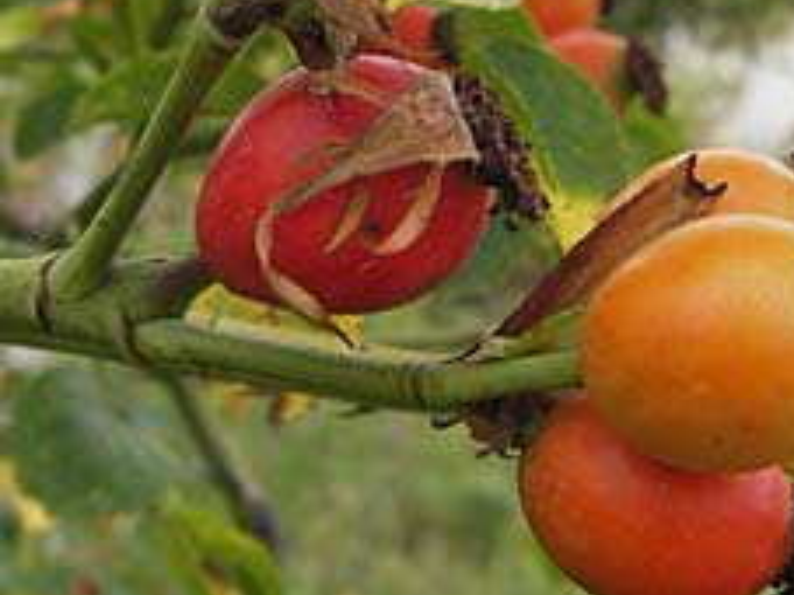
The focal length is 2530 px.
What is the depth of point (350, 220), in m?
0.178
